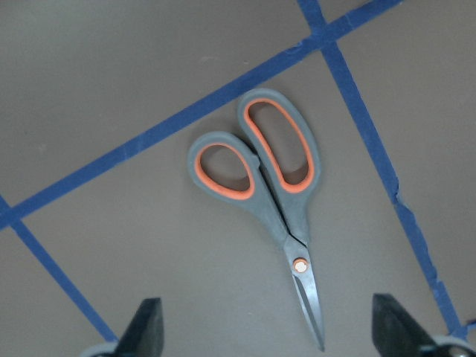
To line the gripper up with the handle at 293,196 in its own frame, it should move 2.1 centimetres right and 4.1 centimetres up.
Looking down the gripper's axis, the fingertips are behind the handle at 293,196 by 6.2 centimetres.
